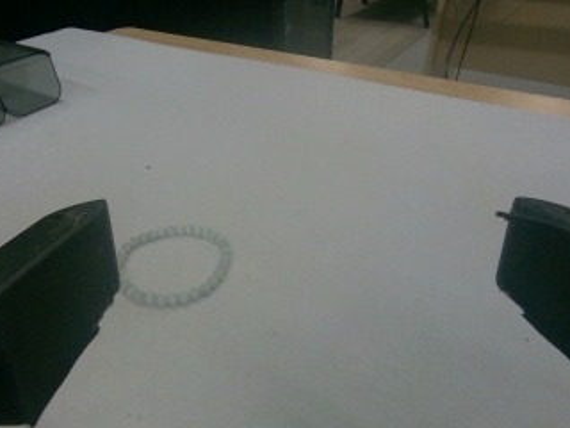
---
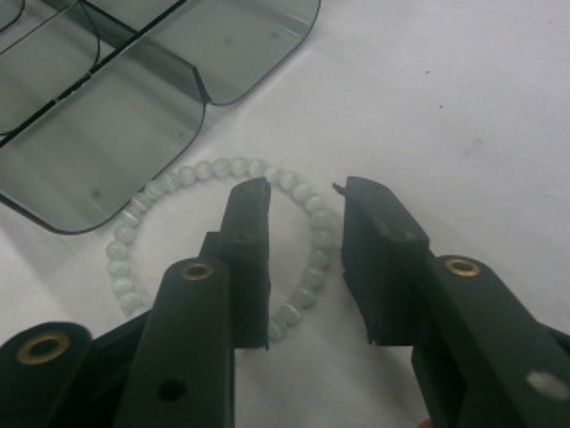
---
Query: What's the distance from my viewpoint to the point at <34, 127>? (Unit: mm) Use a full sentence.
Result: The estimated depth of the point at <34, 127> from the camera is 141 mm.
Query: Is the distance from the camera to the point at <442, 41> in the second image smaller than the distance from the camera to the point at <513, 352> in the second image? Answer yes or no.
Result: no
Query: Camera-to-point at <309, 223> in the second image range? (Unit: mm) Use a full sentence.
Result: The camera sees the point at <309, 223> in the second image at a depth of 114 mm.
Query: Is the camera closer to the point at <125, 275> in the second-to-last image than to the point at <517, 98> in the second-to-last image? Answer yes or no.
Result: yes
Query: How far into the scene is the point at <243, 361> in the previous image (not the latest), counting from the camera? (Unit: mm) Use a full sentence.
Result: The distance from the camera to the point at <243, 361> in the previous image (not the latest) is 171 mm.
